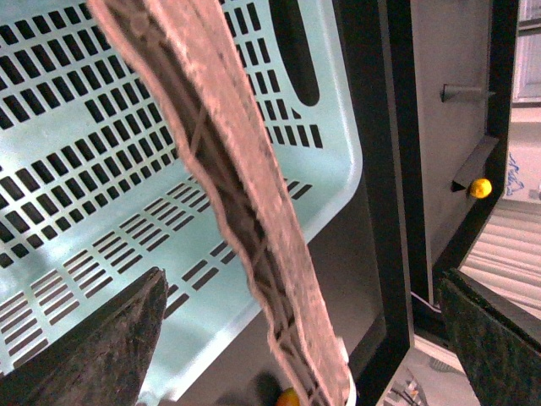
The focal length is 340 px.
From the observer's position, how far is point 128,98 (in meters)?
0.337

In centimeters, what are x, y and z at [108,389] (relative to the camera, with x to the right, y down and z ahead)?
(-3.5, 3.9, 7.2)

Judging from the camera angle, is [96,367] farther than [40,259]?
No

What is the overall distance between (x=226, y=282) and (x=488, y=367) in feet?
0.638

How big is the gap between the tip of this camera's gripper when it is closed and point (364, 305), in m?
0.756

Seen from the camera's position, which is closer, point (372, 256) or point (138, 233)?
point (138, 233)

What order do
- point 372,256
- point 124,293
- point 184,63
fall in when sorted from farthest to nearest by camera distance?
point 372,256
point 124,293
point 184,63

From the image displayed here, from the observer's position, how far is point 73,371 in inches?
2.41

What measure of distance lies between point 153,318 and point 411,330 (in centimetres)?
91.7

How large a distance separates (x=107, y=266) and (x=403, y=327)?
0.794 m

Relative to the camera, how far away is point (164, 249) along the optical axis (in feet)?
0.983

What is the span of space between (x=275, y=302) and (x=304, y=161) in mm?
264

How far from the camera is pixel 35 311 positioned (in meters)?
0.271

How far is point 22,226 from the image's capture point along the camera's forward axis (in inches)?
11.60

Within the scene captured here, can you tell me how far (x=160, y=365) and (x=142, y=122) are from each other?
0.796ft

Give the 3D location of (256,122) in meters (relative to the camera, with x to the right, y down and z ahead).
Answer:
(-0.003, -0.020, 0.081)

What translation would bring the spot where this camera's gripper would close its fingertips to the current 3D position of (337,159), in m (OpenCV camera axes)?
(0.056, -0.067, 0.222)

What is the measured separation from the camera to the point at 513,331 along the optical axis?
0.073m

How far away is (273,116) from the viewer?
344 mm

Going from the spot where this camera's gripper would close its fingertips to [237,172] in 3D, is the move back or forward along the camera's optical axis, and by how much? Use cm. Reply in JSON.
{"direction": "back", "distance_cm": 2.8}

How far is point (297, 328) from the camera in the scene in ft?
0.321

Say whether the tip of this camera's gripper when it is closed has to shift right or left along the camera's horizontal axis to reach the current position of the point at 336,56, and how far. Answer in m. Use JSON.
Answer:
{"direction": "right", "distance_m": 0.048}

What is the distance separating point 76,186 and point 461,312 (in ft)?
1.090

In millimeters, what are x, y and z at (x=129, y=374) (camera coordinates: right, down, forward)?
(-34, 40, 80)

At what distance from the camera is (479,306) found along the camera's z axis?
8.2 centimetres

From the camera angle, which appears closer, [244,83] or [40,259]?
[244,83]

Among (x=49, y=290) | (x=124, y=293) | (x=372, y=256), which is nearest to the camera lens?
(x=124, y=293)
